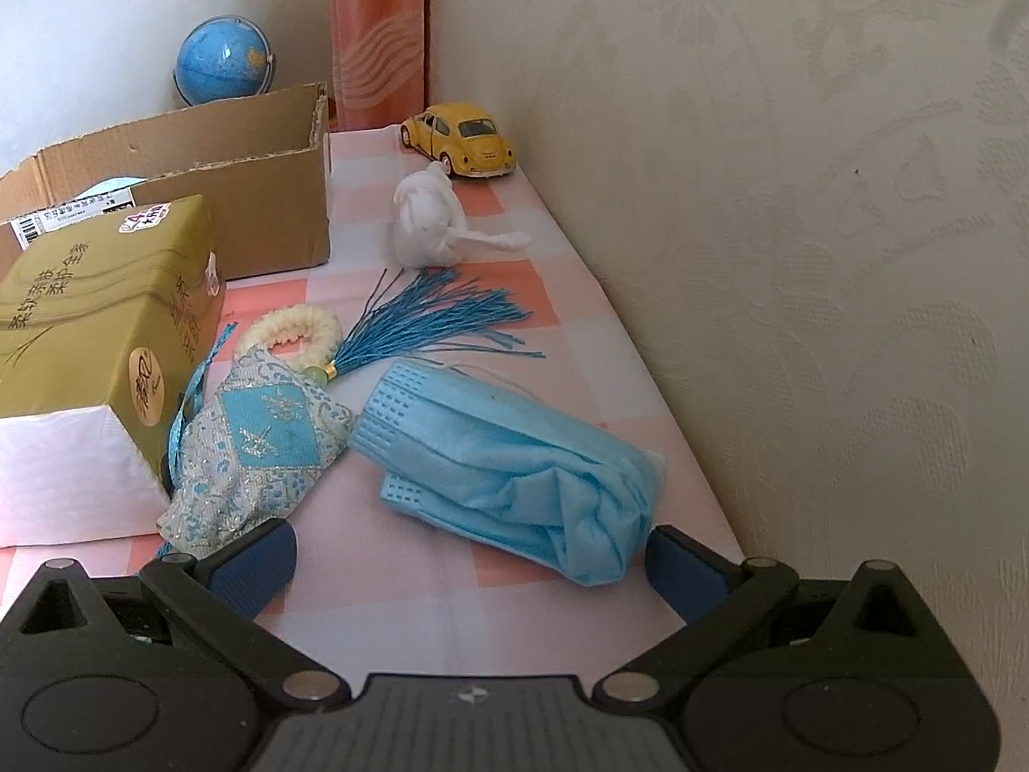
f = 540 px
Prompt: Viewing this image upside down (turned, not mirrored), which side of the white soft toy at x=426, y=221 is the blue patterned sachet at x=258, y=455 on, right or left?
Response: Right

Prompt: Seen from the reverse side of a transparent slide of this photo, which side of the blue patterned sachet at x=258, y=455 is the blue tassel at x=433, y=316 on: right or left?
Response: Left

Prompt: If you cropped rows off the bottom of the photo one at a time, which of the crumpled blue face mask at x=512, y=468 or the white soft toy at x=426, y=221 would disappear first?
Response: The crumpled blue face mask

